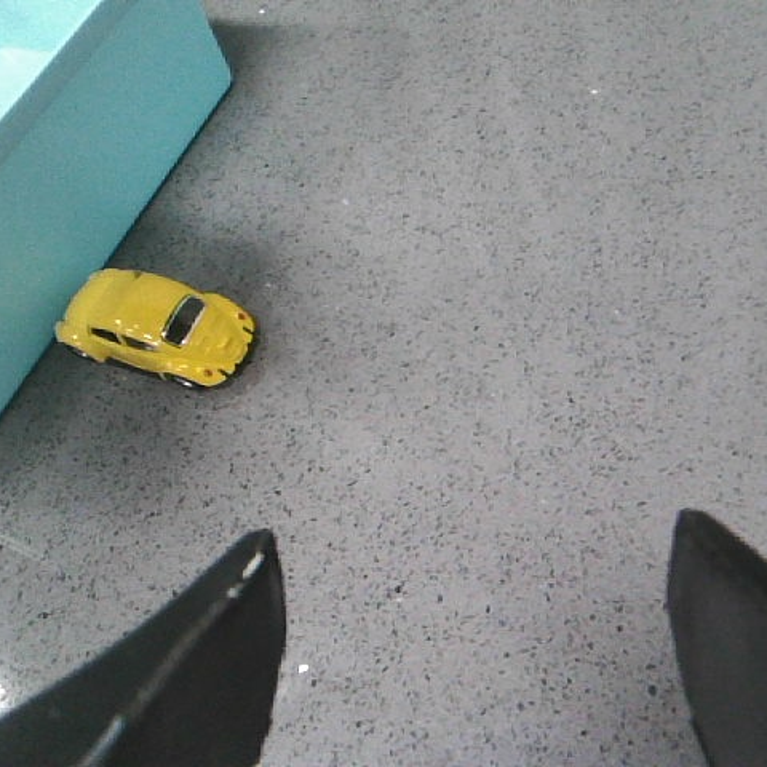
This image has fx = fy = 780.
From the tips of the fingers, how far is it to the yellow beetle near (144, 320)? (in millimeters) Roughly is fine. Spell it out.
Three hundred two millimetres.
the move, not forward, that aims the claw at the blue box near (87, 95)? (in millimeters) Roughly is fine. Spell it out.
Left: one hundred ninety-eight millimetres; up: fifty-eight millimetres.
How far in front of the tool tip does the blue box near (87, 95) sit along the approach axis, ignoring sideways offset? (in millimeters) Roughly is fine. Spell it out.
Three hundred twenty-five millimetres.
